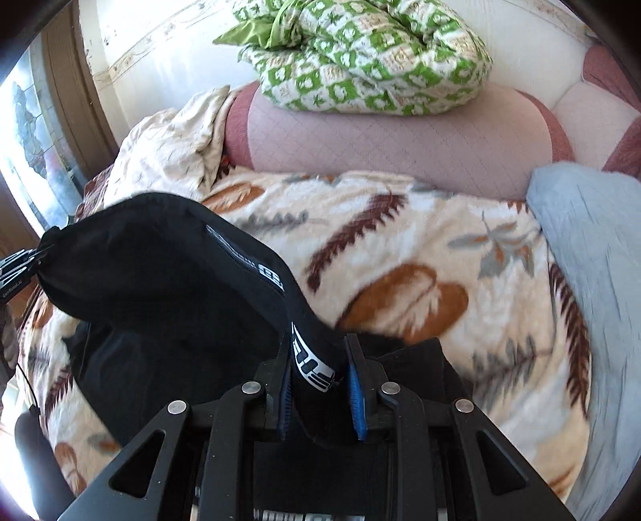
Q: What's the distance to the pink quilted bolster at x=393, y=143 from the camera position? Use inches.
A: I'd estimate 14.5 inches.
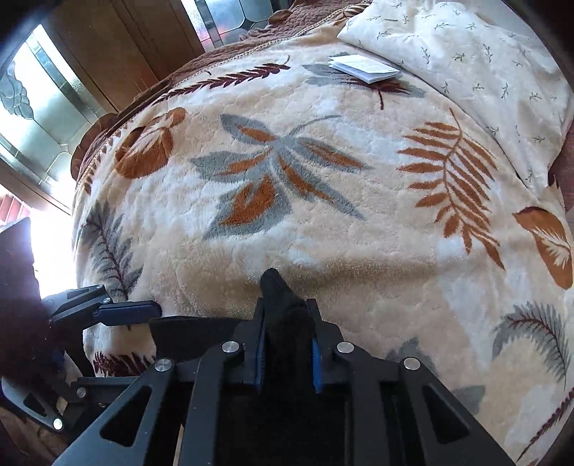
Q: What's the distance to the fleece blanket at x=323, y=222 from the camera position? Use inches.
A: I'd estimate 5.8 inches.
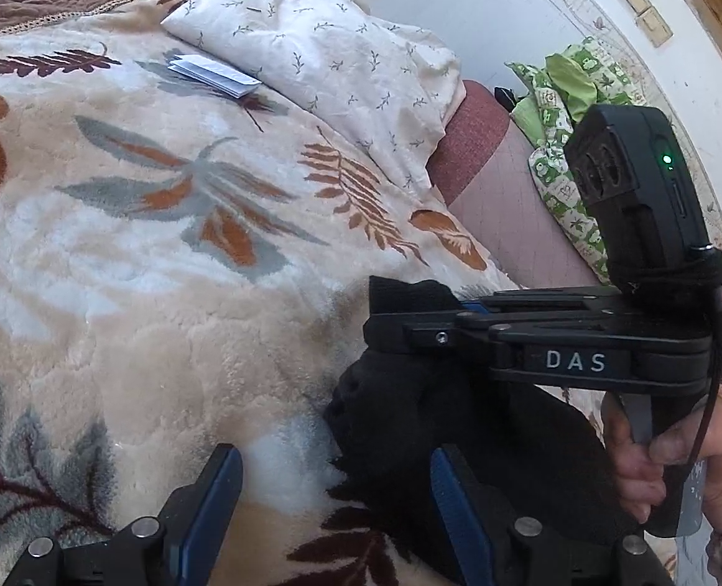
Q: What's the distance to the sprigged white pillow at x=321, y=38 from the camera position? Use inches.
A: I'd estimate 14.7 inches.
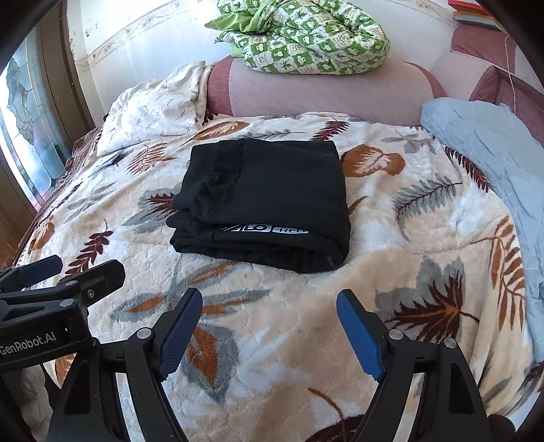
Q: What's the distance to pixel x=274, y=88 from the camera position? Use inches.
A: I'd estimate 18.5 inches.
